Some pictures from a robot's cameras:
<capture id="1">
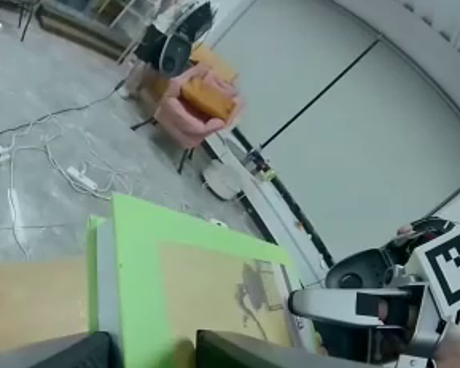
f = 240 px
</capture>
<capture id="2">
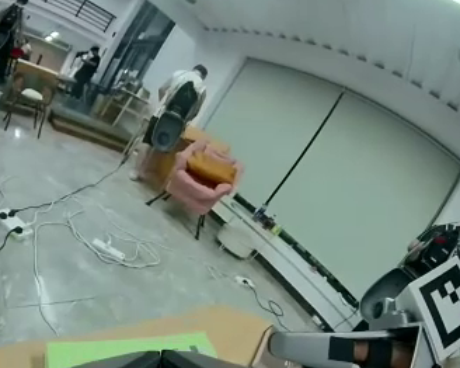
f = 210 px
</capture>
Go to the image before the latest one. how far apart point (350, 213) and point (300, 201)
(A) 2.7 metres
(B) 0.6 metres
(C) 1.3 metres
(B)
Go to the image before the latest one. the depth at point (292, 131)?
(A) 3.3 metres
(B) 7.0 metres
(A)
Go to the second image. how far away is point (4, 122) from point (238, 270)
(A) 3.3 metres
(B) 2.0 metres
(A)
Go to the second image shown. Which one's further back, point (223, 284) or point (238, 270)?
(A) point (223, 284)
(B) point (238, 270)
(B)
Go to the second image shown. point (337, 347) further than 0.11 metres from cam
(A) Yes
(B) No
(A)
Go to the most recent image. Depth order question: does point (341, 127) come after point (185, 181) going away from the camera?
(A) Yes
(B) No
(A)
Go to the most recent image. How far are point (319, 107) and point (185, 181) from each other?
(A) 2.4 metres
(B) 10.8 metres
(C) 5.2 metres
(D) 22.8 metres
(A)
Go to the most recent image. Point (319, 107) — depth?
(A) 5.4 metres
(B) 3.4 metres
(B)
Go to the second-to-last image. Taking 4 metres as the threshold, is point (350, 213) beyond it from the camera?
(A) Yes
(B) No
(B)
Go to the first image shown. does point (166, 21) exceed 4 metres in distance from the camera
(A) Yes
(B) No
(B)
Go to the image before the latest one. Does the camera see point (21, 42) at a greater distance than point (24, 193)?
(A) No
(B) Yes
(B)
